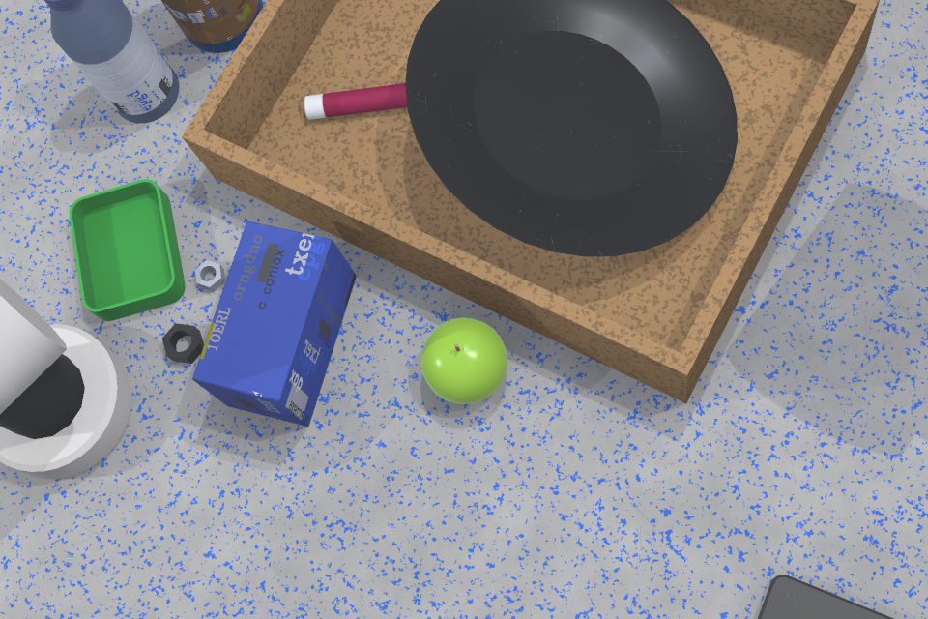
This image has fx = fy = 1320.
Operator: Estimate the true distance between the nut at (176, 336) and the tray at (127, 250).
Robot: 3.4 in
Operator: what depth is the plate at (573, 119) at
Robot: 37.8 in
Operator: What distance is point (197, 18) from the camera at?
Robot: 39.8 in
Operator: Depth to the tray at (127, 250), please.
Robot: 39.9 in
